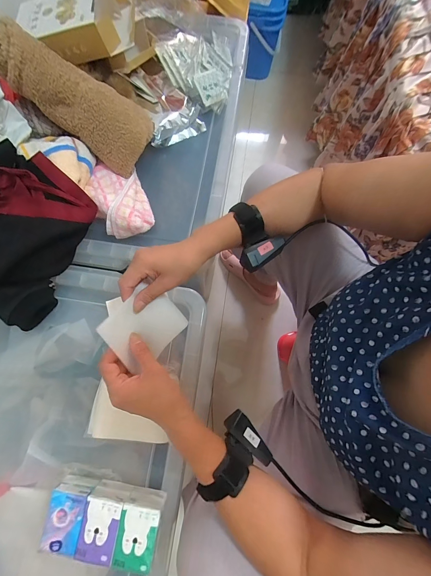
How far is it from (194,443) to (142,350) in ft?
0.409

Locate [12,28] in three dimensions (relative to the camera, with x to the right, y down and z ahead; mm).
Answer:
(-313, -399, 397)

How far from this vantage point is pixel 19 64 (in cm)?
40.7

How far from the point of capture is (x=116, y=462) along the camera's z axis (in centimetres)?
45.2

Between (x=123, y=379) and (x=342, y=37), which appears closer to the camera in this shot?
(x=123, y=379)

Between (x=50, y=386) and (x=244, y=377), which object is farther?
(x=244, y=377)

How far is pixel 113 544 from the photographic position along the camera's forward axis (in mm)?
341

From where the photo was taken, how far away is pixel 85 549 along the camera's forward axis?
13.55 inches

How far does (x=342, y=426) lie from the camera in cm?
30.6

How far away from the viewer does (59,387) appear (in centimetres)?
46.5

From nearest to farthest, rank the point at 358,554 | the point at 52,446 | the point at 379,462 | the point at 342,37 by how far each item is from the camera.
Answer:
1. the point at 358,554
2. the point at 379,462
3. the point at 52,446
4. the point at 342,37

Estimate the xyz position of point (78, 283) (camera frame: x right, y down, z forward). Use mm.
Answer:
(-260, -9, 489)

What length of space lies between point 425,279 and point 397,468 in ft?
0.606

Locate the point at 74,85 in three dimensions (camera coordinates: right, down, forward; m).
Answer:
(-0.236, -0.340, 0.432)

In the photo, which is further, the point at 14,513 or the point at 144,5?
the point at 144,5

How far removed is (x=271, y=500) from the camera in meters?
0.297

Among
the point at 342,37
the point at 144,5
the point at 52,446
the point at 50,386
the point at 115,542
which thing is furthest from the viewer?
the point at 342,37

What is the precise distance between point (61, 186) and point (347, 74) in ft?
2.458

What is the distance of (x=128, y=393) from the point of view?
0.296m

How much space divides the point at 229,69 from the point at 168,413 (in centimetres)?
73.2

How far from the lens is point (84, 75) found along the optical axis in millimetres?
446

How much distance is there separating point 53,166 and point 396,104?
0.632 meters

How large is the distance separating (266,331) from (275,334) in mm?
31
